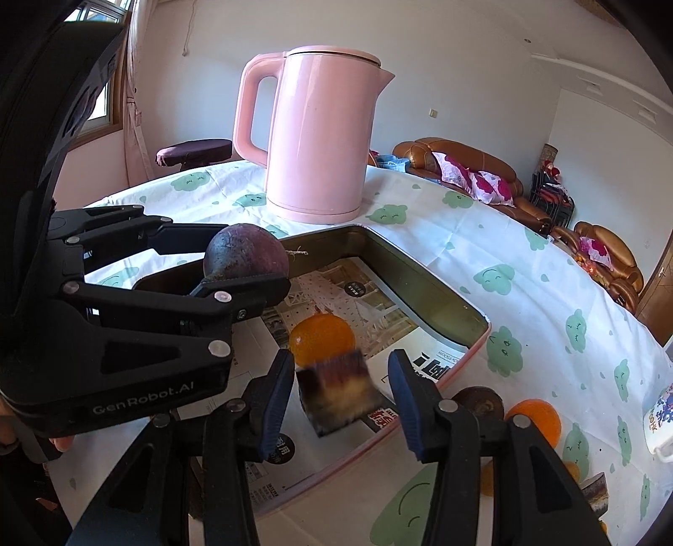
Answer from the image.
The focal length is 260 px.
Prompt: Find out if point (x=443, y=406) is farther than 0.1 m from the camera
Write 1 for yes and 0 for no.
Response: 0

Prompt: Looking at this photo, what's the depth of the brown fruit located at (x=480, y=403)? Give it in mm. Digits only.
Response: 128

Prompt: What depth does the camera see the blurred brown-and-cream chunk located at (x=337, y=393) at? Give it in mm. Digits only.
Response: 91

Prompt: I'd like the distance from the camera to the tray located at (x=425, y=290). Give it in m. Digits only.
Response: 0.195

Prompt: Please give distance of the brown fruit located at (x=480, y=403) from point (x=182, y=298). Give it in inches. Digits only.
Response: 6.4

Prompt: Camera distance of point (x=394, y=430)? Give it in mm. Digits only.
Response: 95

